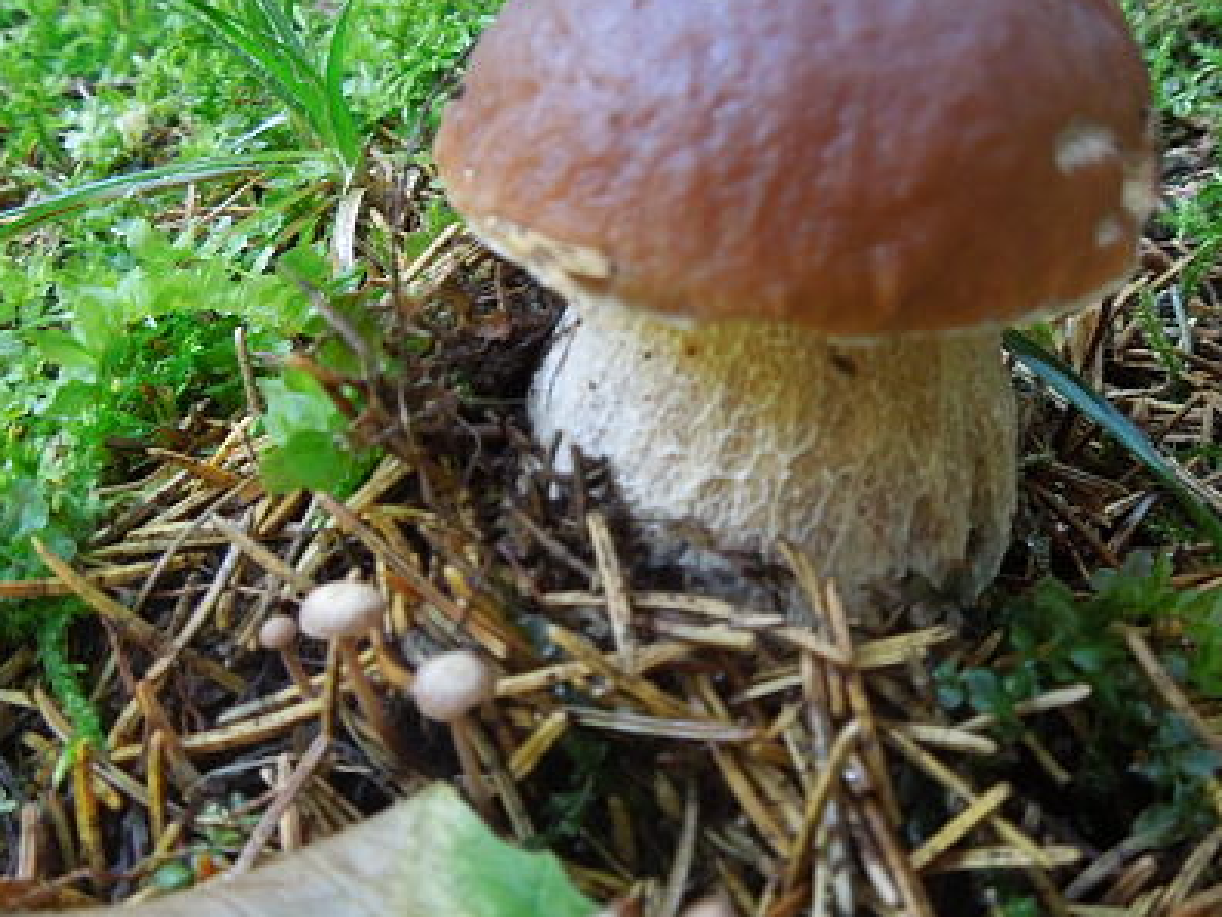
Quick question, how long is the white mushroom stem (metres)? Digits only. 0.052
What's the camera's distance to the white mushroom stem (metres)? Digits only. 0.159
